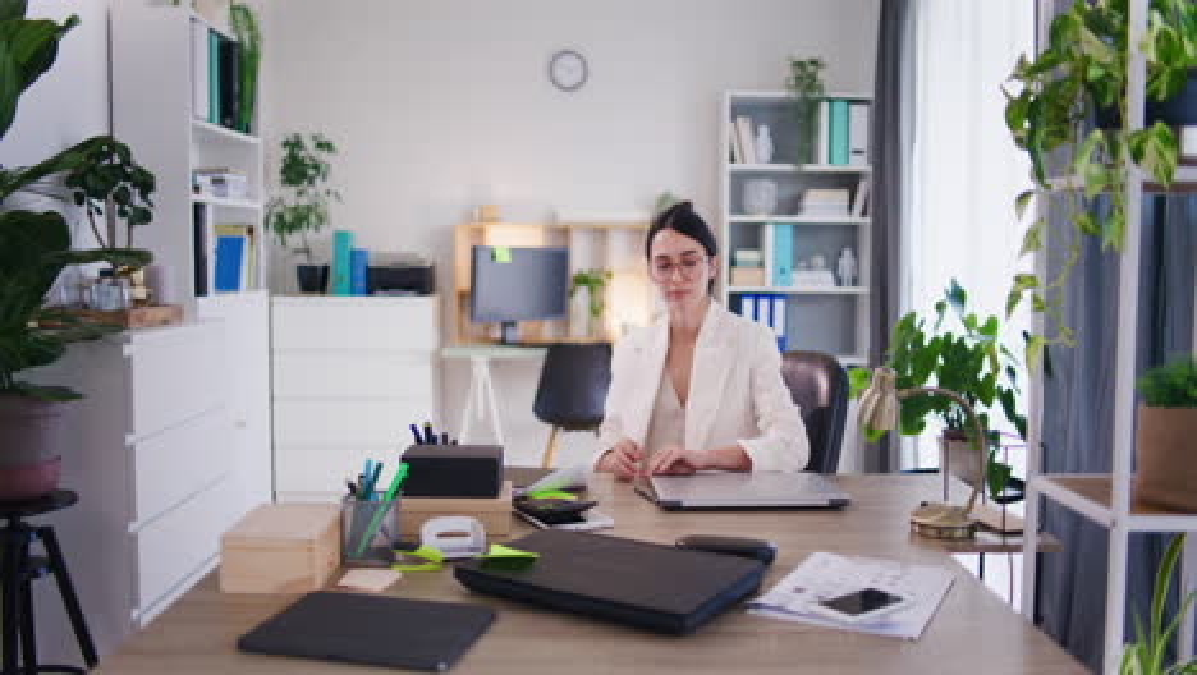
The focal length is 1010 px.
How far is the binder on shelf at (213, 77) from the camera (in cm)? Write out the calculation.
Opposite edges: (214, 32), (213, 122)
True size ≈ 35.9 cm
Size in the image = sqrt((214 - 213)^2 + (122 - 32)^2) = 90 px
Distance from the camera = focal length * true size / size in the image = 1010 * 35.9 / 90 = 402.9 cm
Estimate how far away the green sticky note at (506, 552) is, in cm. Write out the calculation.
Opposite edges: (482, 553), (539, 555)
True size ≈ 7.7 cm
Size in the image = sqrt((539 - 482)^2 + (555 - 553)^2) = 57 px
Distance from the camera = focal length * true size / size in the image = 1010 * 7.7 / 57 = 136.4 cm
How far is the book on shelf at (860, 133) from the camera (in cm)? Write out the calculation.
Opposite edges: (859, 101), (858, 165)
True size ≈ 32.1 cm
Size in the image = sqrt((859 - 858)^2 + (165 - 101)^2) = 64 px
Distance from the camera = focal length * true size / size in the image = 1010 * 32.1 / 64 = 506.6 cm
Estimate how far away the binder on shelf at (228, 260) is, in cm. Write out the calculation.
Opposite edges: (230, 234), (229, 292)
True size ≈ 24.7 cm
Size in the image = sqrt((230 - 229)^2 + (292 - 234)^2) = 58 px
Distance from the camera = focal length * true size / size in the image = 1010 * 24.7 / 58 = 430.1 cm
